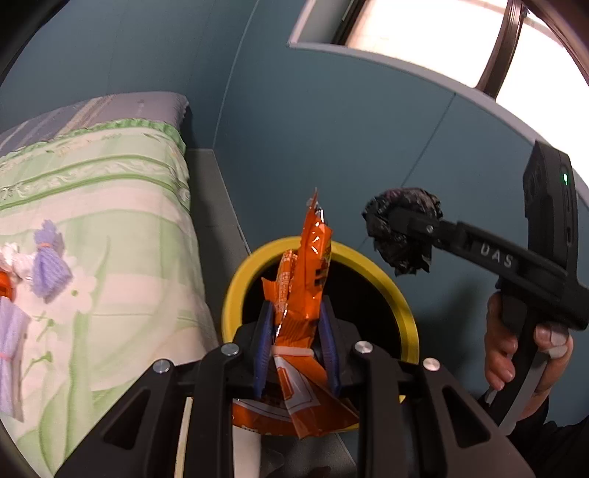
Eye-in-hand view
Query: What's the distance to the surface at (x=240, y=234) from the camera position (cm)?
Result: 106.9
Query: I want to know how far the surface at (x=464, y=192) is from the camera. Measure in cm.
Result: 26.1
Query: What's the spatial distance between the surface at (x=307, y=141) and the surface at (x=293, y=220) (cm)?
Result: 23.7
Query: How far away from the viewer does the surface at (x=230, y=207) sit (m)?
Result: 1.175
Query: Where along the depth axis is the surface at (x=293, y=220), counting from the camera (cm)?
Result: 67.8
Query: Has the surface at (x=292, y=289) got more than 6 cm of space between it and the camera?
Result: yes
